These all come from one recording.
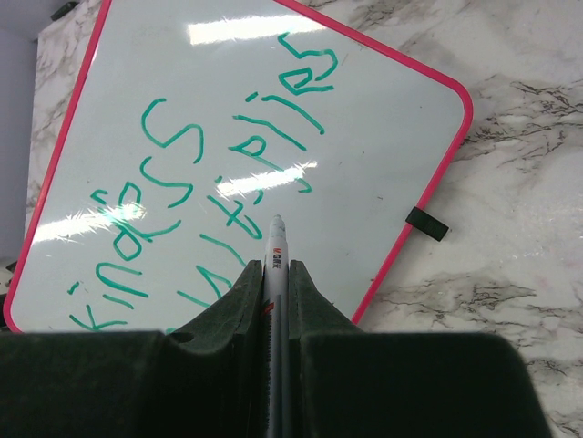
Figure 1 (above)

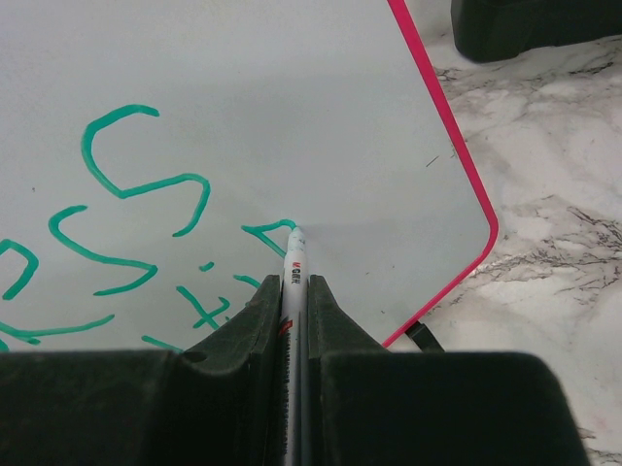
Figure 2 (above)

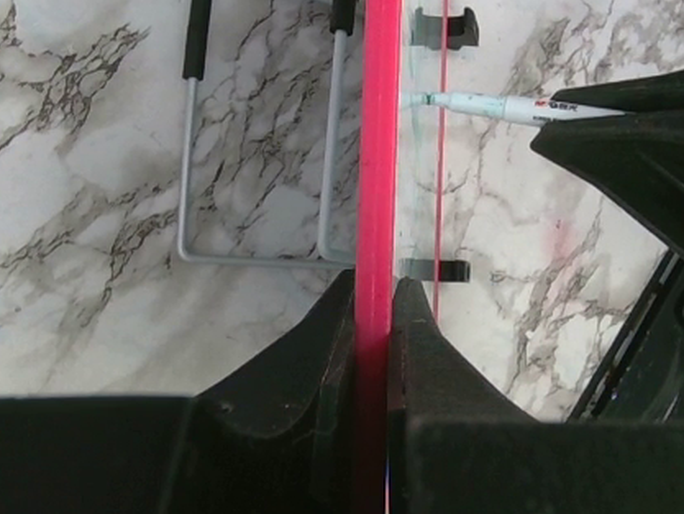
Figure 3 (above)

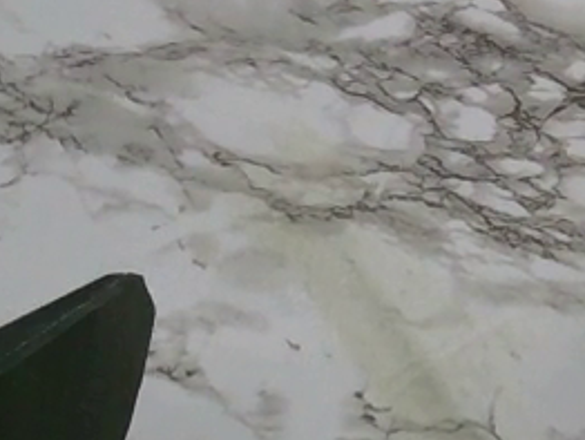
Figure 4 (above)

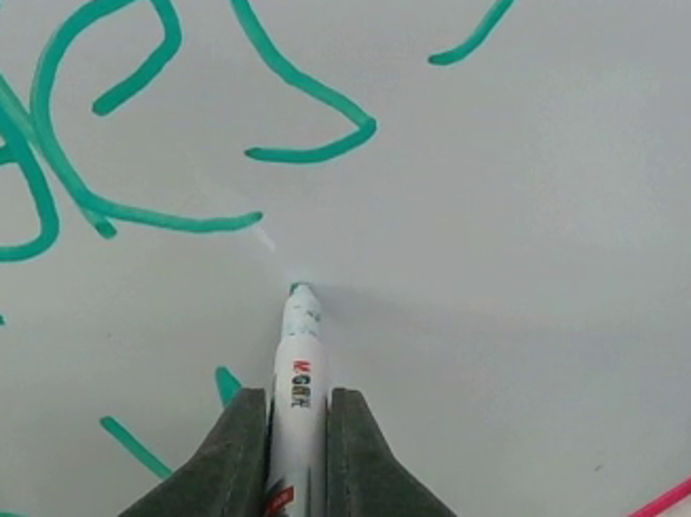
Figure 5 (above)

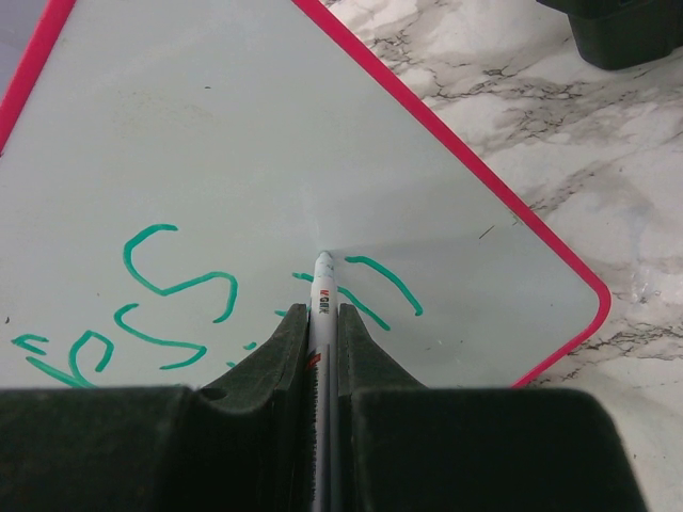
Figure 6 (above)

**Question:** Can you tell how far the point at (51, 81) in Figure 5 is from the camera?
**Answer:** 14.6 cm.

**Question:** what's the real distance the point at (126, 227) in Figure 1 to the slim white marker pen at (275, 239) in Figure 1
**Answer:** I get 18.7 cm.

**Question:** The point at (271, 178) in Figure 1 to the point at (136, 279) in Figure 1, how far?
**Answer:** Around 14.4 cm.

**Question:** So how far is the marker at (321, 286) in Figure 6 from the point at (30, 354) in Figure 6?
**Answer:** About 15.1 cm.

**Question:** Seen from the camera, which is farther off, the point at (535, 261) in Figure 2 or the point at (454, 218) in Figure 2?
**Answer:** The point at (535, 261) in Figure 2 is further.

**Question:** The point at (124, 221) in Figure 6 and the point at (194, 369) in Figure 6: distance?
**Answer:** The distance is about 8.5 cm.

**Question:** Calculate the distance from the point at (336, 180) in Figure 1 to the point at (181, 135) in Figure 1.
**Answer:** I get 12.3 cm.

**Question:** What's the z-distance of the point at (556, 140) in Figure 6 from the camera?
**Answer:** About 27.5 cm from the camera.

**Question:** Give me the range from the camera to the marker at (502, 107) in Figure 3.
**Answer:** I'd say 22.8 cm.

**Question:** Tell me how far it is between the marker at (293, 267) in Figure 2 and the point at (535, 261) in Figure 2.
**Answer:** Roughly 21.3 cm.

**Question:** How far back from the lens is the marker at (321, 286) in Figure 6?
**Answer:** The marker at (321, 286) in Figure 6 sits about 15.0 cm away.

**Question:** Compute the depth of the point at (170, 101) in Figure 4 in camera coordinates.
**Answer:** 42.0 cm from the camera.

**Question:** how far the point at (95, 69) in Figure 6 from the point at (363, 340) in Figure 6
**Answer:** About 12.4 cm apart.

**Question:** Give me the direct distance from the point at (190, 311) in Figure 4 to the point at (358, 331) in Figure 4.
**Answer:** Around 6.8 cm.

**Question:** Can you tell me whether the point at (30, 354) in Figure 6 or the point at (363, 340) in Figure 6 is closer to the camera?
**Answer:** The nearer one is the point at (363, 340) in Figure 6.

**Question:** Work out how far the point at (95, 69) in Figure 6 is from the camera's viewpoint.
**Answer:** About 13.7 cm from the camera.

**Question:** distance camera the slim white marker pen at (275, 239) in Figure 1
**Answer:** 15.6 cm, roughly.

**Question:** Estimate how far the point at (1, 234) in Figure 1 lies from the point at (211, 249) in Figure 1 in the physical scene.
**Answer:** I get 64.6 cm.

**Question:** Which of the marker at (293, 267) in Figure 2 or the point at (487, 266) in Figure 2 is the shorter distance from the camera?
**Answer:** The marker at (293, 267) in Figure 2.

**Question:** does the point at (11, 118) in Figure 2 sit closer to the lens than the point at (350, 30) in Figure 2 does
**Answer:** Yes.

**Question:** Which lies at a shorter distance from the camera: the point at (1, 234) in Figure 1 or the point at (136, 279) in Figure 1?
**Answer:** The point at (136, 279) in Figure 1, I think.

